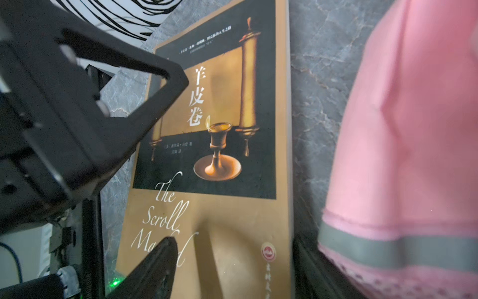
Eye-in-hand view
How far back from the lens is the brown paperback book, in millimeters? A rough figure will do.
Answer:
About 113 millimeters.
